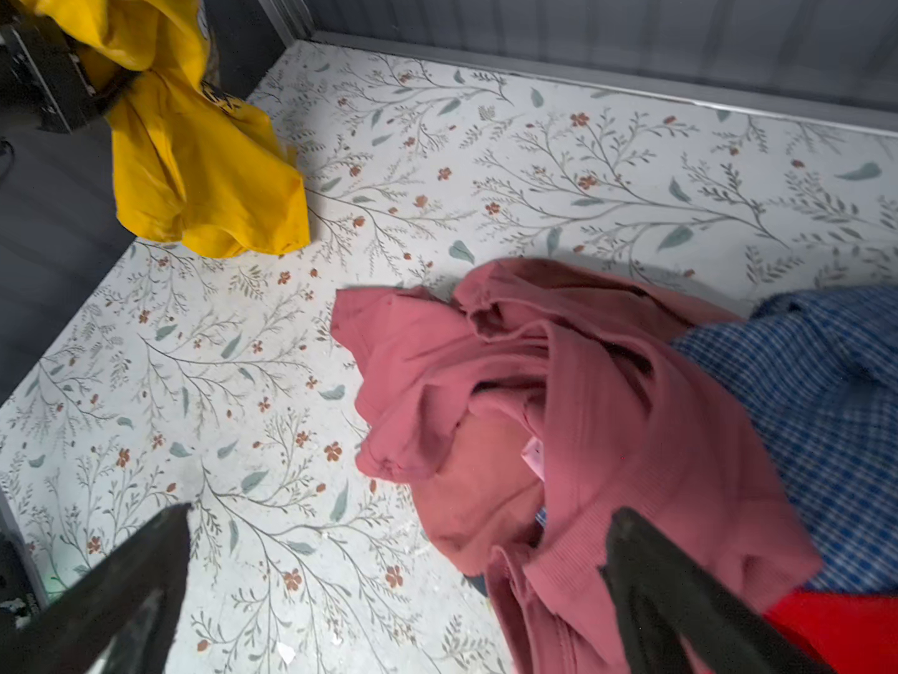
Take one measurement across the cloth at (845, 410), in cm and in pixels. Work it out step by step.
True size ≈ 14.3 cm
Edges: (845, 289), (845, 591)
Size in pixels = 591 - 289 = 302 px
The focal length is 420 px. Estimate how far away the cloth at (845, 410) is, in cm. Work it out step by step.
Depth = focal length × true size / size in pixels = 420 × 14.3 / 302 = 19.9 cm
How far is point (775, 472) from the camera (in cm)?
18.3
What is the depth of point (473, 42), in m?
0.551
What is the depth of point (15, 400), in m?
0.557
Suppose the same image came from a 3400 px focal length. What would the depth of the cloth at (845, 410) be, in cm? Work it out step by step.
Depth = focal length × true size / size in pixels = 3400 × 14.3 / 302 = 161.0 cm
